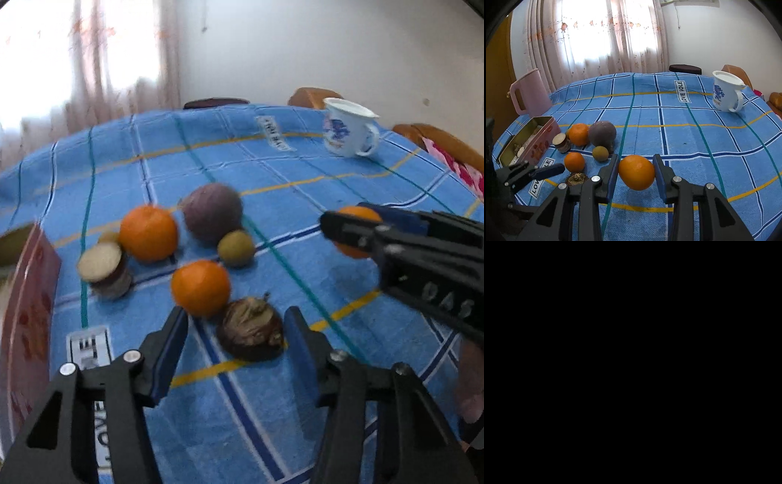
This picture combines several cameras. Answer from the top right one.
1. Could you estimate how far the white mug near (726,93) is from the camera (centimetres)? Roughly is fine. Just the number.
21
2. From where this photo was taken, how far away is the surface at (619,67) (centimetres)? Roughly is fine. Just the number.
130
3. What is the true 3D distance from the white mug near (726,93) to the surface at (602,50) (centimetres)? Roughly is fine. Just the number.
137
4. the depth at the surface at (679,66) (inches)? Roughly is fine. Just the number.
68
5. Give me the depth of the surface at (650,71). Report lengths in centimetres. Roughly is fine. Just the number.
187
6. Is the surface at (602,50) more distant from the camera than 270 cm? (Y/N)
N
